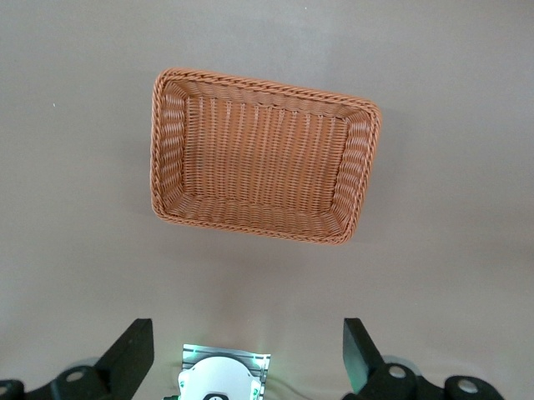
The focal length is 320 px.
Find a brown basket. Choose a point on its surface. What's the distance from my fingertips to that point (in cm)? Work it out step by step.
Where the fingertips would meet: pixel (249, 325), depth ≈ 16.4 cm
Brown basket: pixel (260, 157), depth ≈ 55.9 cm
Forward = object depth - fingertip depth = 55.9 - 16.4 = 39.5 cm
Right of the fingertips ≈ -0.5 cm
Down from the fingertips ≈ -14.1 cm
Distance = √(forward² + right² + down²) = √(39.5² + (-0.5)² + (-14.1)²) = 41.9 cm
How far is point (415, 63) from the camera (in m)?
0.52
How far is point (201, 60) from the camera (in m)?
0.51
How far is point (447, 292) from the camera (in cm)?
66.8
